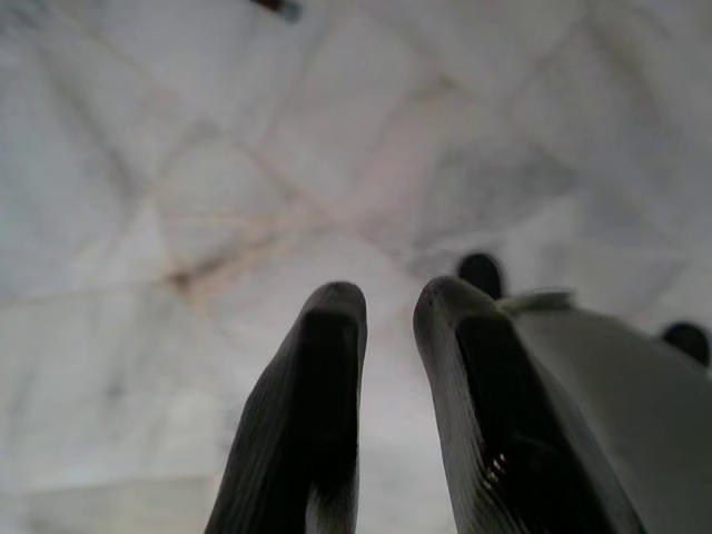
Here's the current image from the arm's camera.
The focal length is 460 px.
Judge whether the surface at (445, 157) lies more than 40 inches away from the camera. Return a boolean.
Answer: False
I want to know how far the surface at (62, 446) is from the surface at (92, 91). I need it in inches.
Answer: Roughly 24.3 inches.
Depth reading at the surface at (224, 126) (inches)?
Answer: Roughly 27.8 inches from the viewpoint.
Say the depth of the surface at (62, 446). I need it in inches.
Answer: About 30.9 inches.
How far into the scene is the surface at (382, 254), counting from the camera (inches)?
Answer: It's 25.9 inches away.
